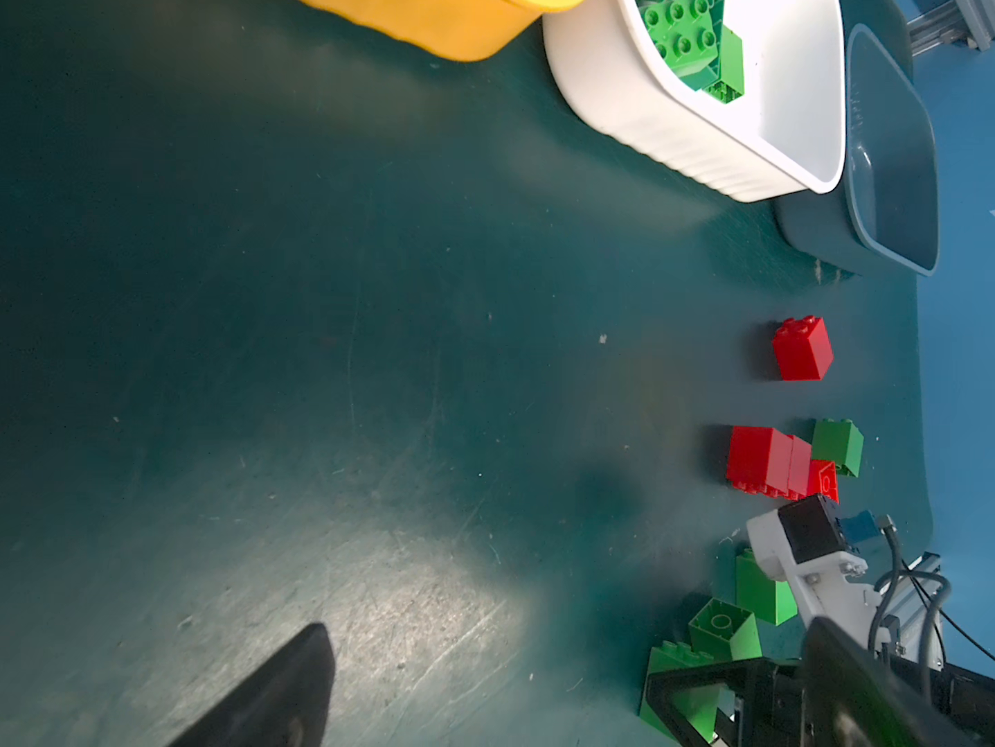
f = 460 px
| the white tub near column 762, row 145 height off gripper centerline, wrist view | Up: 75 mm. |
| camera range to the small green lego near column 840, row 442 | 422 mm. |
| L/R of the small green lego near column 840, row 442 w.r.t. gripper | Right. |
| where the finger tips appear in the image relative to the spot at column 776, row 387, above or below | Below. |
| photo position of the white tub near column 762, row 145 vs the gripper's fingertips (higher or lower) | Higher. |
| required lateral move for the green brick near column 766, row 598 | Right. |
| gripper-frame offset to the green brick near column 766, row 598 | Right: 147 mm, down: 198 mm, forward: 166 mm. |
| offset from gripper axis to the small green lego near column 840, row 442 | Right: 254 mm, down: 158 mm. |
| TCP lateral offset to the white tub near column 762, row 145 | Right: 115 mm. |
